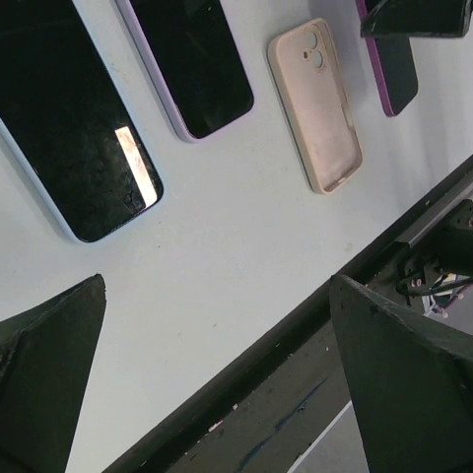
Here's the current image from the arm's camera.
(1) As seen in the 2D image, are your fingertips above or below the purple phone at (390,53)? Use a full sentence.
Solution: The fingertips appear below the purple phone at (390,53) in the 2D image.
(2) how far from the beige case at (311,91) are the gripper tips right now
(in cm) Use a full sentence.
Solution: The distance separating the beige case at (311,91) from the fingertips is 27.8 centimetres.
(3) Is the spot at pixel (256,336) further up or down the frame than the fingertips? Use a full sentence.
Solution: In the frame, the spot at pixel (256,336) appears further down.
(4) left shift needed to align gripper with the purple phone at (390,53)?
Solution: no
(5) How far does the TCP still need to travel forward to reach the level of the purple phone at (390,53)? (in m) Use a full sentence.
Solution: In the pointing direction, the distance still to close between the jaws and the purple phone at (390,53) is 0.255 metres.
